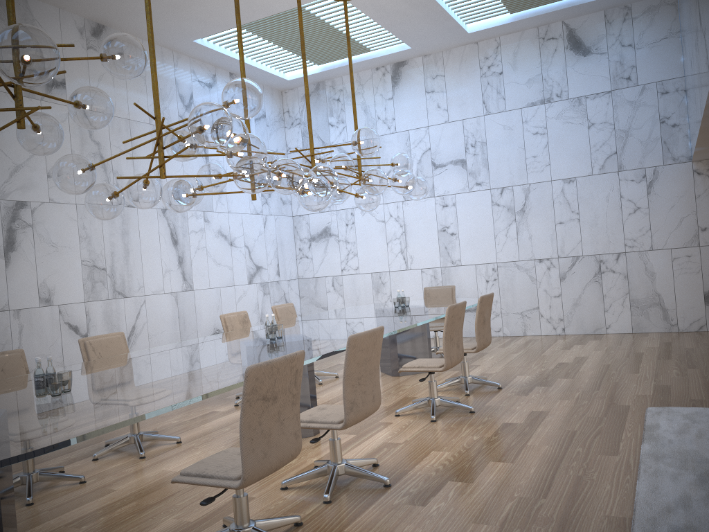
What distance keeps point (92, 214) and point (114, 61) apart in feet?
4.23

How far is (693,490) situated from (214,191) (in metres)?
4.37

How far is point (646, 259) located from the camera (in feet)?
30.6

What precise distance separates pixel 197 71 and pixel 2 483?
27.4ft

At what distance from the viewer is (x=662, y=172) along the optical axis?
9184 mm

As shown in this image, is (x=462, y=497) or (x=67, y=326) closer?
(x=462, y=497)

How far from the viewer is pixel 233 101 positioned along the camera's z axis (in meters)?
4.15

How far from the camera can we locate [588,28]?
31.4 ft

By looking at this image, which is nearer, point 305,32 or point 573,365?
point 573,365

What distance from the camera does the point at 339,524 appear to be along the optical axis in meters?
3.37

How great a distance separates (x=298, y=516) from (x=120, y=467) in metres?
2.06

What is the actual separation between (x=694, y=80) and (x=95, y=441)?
7156 mm

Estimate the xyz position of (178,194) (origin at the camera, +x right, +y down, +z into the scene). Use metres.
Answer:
(-1.41, -0.58, 4.94)

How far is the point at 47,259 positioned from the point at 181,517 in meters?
4.83

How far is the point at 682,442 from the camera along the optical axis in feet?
13.7

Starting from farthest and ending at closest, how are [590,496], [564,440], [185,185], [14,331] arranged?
[14,331], [185,185], [564,440], [590,496]

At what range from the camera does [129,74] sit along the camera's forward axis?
3.82m

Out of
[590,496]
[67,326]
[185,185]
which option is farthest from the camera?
[67,326]

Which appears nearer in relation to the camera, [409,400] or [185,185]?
[185,185]

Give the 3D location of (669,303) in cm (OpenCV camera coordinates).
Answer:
(473, 56, 921)

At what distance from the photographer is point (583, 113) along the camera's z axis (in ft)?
31.7

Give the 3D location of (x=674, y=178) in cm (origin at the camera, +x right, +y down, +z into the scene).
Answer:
(474, -130, 912)

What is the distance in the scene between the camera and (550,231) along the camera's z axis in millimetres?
9957
